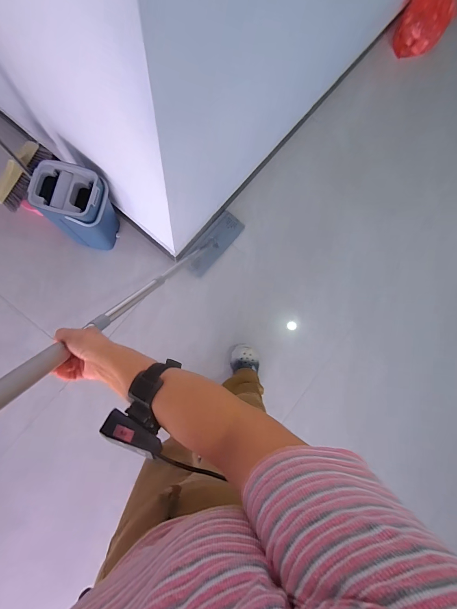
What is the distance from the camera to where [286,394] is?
1336 mm

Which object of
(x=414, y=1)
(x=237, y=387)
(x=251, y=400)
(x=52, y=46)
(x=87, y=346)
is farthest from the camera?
(x=414, y=1)

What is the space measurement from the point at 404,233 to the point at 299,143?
2.302 ft

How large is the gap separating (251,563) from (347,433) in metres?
1.331

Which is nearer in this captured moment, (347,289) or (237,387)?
(237,387)

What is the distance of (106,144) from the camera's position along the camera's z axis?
4.767ft

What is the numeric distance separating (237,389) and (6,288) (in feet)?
3.313

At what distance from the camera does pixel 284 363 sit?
135.9 centimetres

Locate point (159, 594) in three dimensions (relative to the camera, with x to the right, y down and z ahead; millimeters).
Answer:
(-47, 197, 204)

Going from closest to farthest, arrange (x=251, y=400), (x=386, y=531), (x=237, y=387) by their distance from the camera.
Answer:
(x=386, y=531) < (x=251, y=400) < (x=237, y=387)

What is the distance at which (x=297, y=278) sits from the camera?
1372 mm

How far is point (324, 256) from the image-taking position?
1.406 meters

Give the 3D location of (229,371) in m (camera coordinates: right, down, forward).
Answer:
(0.004, 0.295, 1.325)

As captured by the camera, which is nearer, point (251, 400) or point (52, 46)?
point (251, 400)

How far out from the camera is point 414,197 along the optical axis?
1682mm

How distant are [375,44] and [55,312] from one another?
2.223m

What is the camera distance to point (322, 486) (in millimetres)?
211

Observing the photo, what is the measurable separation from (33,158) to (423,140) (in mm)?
2176

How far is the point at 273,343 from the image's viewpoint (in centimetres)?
136.6

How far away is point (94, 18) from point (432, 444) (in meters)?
2.515

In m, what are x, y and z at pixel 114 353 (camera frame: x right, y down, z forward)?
(-0.146, 0.062, 0.384)

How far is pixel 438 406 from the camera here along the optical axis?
1543 millimetres
